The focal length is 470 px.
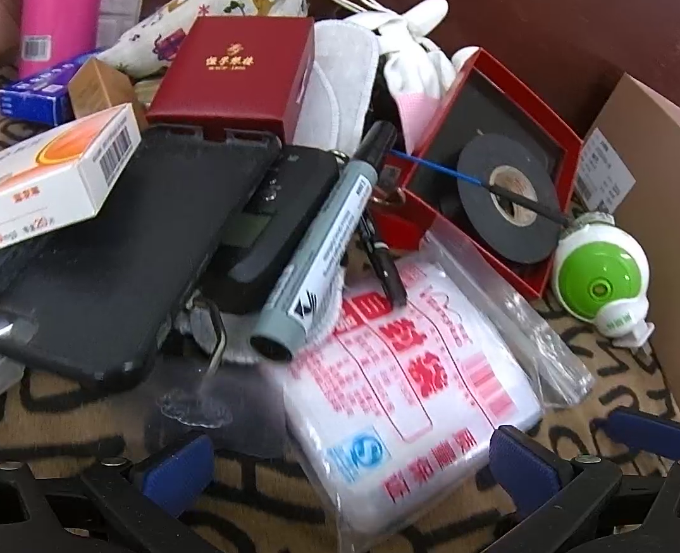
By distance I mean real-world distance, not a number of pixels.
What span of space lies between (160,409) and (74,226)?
0.072 meters

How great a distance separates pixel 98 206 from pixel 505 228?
197 mm

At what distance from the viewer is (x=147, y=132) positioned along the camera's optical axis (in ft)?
0.642

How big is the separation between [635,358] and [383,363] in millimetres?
200

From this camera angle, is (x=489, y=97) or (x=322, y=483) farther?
(x=489, y=97)

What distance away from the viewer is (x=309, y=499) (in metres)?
0.143

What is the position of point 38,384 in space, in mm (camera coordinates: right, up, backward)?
(-110, -36, -143)

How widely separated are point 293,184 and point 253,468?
0.355 feet

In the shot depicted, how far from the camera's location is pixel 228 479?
141 millimetres

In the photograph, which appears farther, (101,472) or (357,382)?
(357,382)

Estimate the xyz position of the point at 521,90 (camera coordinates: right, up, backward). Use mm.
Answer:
(122, 129, -290)

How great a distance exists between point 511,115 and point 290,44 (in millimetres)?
155

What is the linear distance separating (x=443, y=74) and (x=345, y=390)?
232mm

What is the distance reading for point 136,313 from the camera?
13.3cm

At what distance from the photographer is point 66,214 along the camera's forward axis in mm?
130

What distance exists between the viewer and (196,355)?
0.527 feet

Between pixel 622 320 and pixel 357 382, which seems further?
pixel 622 320

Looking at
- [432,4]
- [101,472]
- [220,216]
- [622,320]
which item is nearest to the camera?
[101,472]

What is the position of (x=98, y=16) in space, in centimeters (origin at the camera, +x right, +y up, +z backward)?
(-19.7, 21.8, -30.8)

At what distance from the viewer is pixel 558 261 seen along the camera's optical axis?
0.838ft

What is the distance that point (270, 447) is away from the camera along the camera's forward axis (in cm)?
15.3

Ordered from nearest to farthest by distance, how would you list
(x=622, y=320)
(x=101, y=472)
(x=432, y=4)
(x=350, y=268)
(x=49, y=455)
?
1. (x=101, y=472)
2. (x=49, y=455)
3. (x=350, y=268)
4. (x=622, y=320)
5. (x=432, y=4)

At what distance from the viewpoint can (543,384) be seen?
0.188 metres
